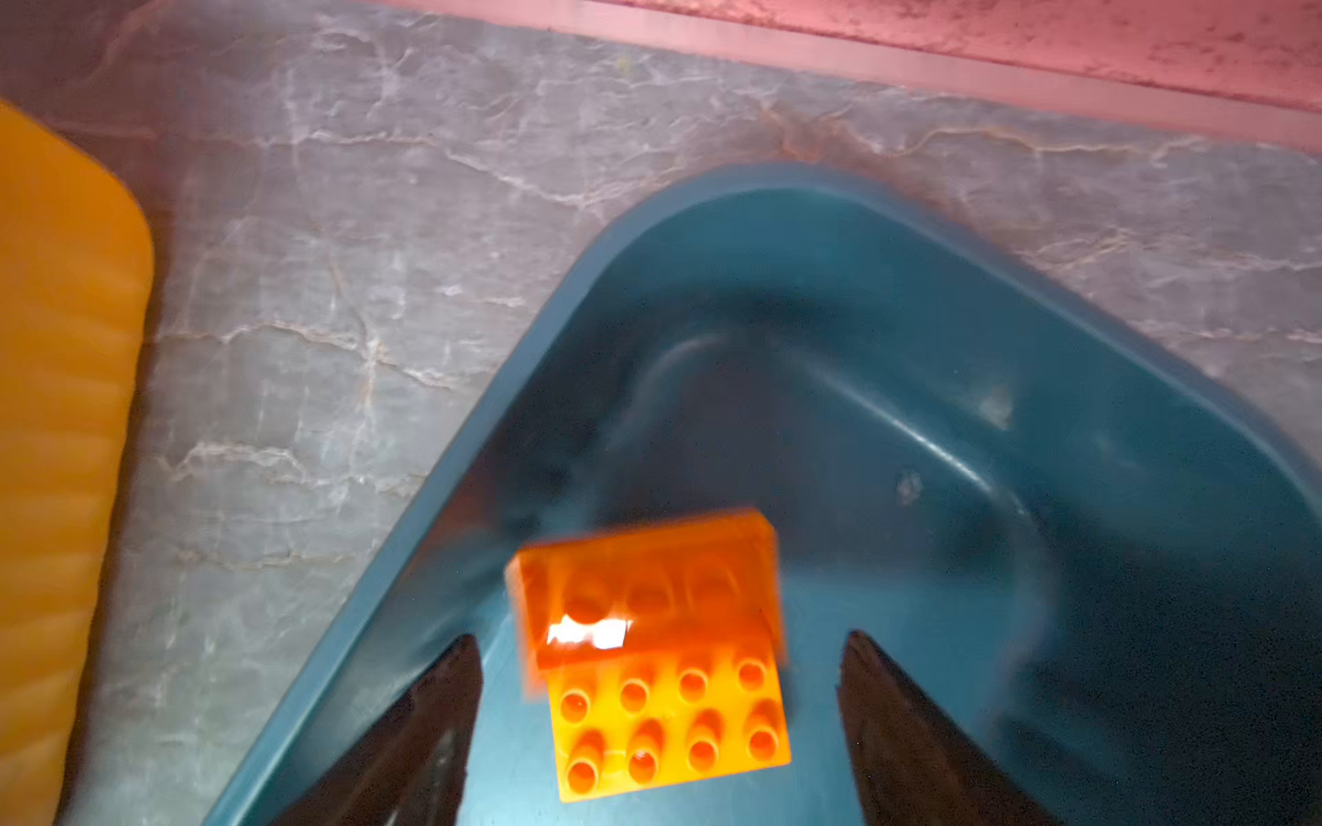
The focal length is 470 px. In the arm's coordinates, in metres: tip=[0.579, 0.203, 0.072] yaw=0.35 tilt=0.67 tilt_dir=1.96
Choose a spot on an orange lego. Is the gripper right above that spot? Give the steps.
Orange lego: pixel (649, 609)
Going straight down, the gripper lands at: (650, 637)
Gap right in the image ≈ -0.001 m
Gap up in the image ≈ 0.007 m
Image right, in the arm's axes = (cos(yaw), sin(yaw)) = (cos(0.35), sin(0.35)) = (0.939, 0.343)
Image up, in the arm's axes = (-sin(yaw), cos(yaw)) = (-0.343, 0.939)
Move = gap right * image right + gap up * image up = -0.001 * (0.939, 0.343) + 0.007 * (-0.343, 0.939) = (-0.003, 0.006) m
Goal = tip + move = (0.579, 0.203) + (-0.003, 0.006) = (0.576, 0.209) m
Distance to move = sqrt((-0.003)^2 + 0.006^2) = 0.007 m
Lined up (within 0.02 m)? 0.007 < 0.02, so yes
